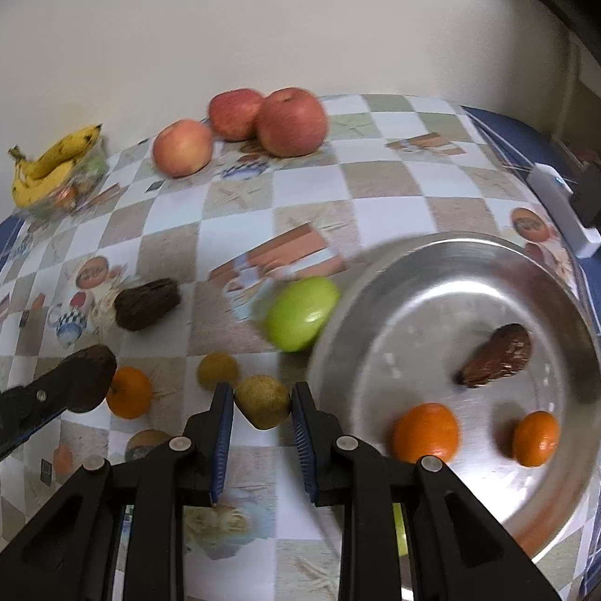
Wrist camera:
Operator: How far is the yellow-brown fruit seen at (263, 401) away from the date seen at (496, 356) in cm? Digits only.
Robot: 13.7
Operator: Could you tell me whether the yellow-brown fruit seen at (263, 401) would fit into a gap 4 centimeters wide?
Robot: Yep
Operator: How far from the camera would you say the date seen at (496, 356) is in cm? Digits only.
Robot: 12.1
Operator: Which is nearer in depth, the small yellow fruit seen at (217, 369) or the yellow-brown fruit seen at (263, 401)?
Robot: yellow-brown fruit
